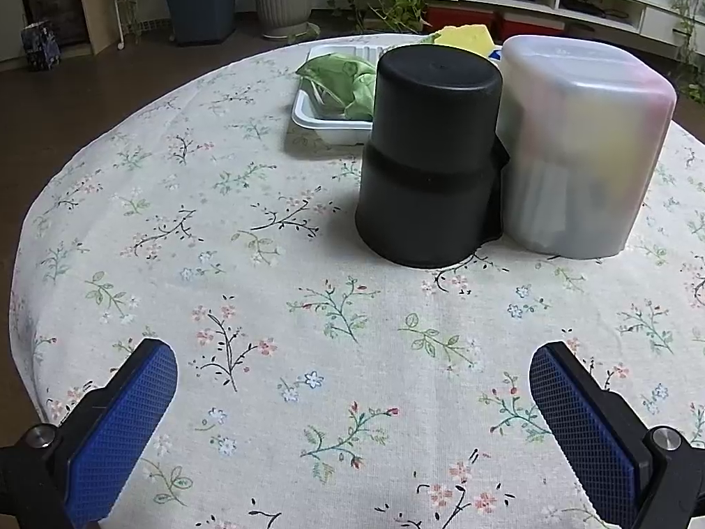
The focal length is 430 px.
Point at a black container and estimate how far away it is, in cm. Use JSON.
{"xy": [433, 159], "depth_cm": 21.7}
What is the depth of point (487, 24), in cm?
185.7
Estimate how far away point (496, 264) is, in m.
0.259
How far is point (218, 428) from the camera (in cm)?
18.0
